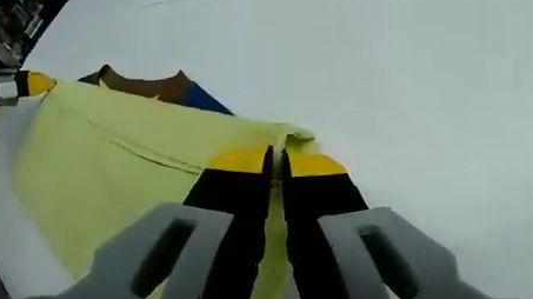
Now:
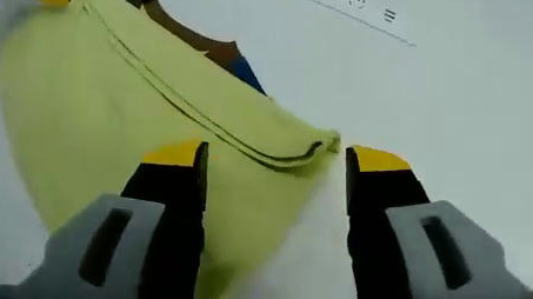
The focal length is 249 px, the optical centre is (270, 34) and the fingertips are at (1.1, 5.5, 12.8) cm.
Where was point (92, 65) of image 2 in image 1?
[82, 154]
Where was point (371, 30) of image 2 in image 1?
out of view
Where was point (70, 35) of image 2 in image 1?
[58, 138]
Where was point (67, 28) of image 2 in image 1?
[54, 135]
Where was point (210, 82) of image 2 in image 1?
[169, 124]
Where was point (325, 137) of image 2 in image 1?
[280, 134]
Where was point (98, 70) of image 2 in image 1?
[87, 156]
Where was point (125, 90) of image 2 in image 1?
[110, 163]
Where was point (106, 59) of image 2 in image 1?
[90, 145]
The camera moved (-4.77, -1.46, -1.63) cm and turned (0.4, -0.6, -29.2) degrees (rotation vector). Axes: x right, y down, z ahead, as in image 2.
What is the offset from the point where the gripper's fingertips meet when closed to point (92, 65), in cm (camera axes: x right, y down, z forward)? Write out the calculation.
Match in image 1: (82, 154)
Lens distortion: too large to triangulate
Estimated depth ≈ 17.9 cm
Right of the camera ≈ -15.9 cm
Down from the camera ≈ 2.8 cm
Offset = (right, down, depth) - fingertips = (-15.9, 2.8, 17.9) - (1.1, 5.5, 12.8) = (-17.0, -2.7, 5.1) cm
If I closed now, would that point be between the fingertips? no
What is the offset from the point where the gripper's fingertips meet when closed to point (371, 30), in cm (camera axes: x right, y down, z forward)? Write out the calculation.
Match in image 1: out of view, so can't triangulate
Estimated depth ≈ 25.1 cm
Right of the camera ≈ 10.7 cm
Down from the camera ≈ -0.4 cm
Offset = (right, down, depth) - fingertips = (10.7, -0.4, 25.1) - (1.1, 5.5, 12.8) = (9.6, -5.9, 12.3) cm
If I closed now, would that point be between the fingertips? no
